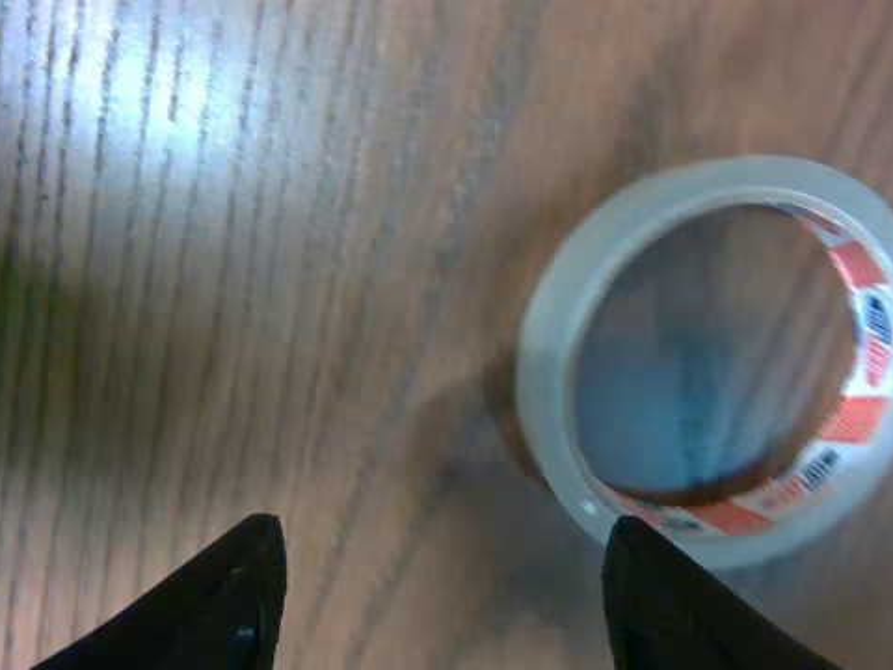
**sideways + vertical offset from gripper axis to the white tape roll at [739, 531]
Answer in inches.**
It's 2.8 inches to the right and 1.2 inches down in the gripper's frame.

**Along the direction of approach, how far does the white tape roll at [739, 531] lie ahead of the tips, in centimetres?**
Approx. 3.6 centimetres.

